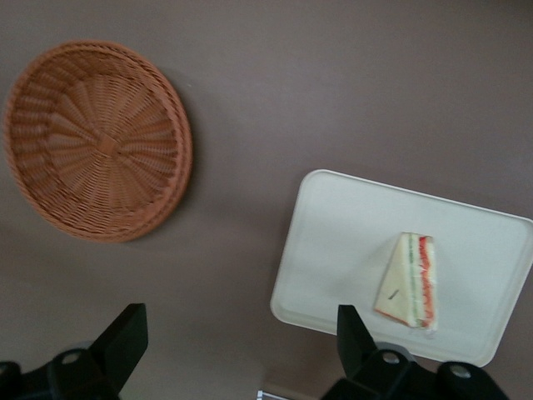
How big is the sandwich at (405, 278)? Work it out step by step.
Actual size ≈ 14.0 cm
Opposite edges: (405, 233), (405, 324)
Apparent size = 324 − 233 = 91 px
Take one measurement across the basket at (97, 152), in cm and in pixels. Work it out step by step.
Actual size ≈ 28.6 cm
Opposite edges: (98, 42), (98, 240)
Apparent size = 240 − 42 = 198 px
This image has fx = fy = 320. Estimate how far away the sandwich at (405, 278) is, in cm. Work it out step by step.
Distance = focal length × actual size / apparent size = 320 × 14.0 / 91 = 49.2 cm
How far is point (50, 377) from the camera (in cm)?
9.5
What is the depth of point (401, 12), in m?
0.461
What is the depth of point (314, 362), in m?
0.565
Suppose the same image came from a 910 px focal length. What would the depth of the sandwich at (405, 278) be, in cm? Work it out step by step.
Distance = focal length × actual size / apparent size = 910 × 14.0 / 91 = 140.0 cm
